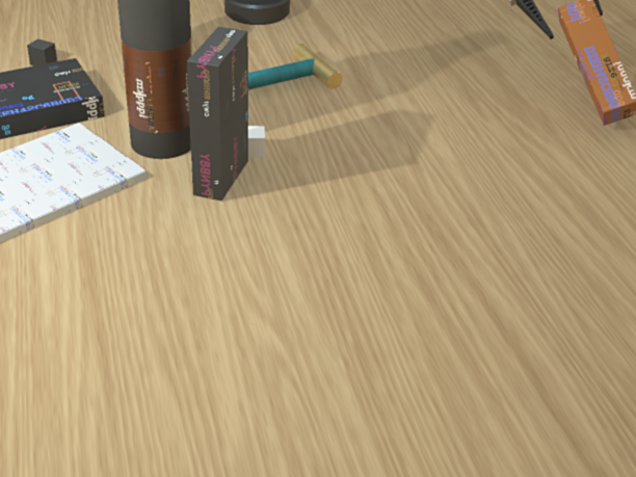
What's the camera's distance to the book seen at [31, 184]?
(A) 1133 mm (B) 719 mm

(A) 1133 mm

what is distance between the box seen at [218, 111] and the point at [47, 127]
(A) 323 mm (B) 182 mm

(A) 323 mm

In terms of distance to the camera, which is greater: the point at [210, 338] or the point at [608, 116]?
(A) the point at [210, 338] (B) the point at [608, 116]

(B) the point at [608, 116]

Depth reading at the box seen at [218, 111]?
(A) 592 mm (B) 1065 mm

(B) 1065 mm

